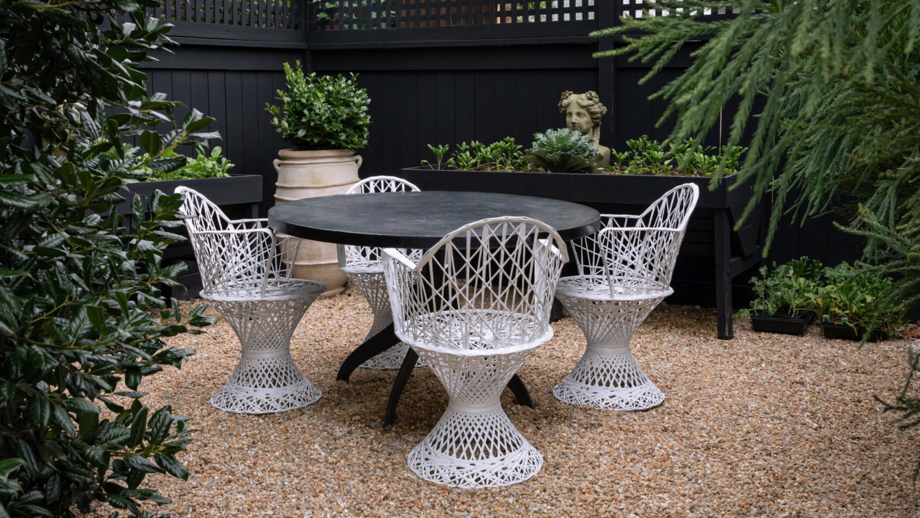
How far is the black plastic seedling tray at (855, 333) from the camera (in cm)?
429.7
